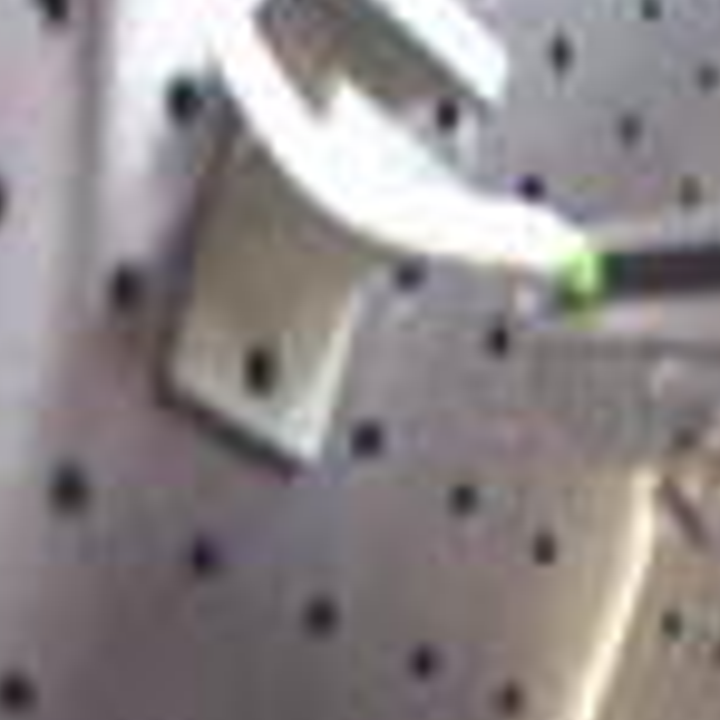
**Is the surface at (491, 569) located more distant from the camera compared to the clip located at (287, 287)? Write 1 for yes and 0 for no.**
1

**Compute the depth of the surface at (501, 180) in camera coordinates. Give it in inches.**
8 inches

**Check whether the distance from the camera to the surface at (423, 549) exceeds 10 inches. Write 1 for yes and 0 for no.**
0

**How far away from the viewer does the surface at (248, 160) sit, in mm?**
161 millimetres

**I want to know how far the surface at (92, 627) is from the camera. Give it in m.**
0.15 metres

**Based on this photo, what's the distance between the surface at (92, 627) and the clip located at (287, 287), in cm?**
5 centimetres

